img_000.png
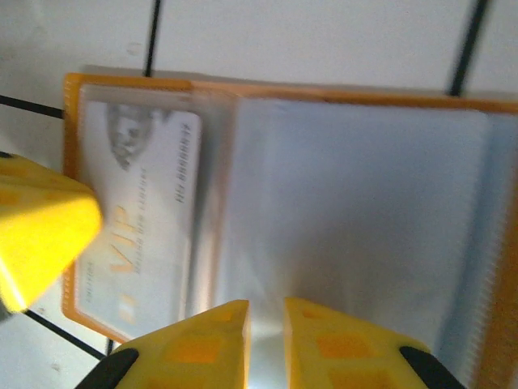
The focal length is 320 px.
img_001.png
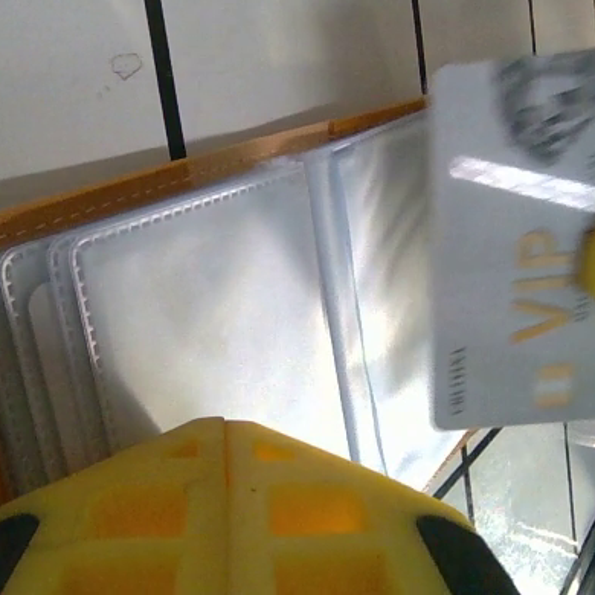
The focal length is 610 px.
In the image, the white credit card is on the right.
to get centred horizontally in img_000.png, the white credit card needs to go right.
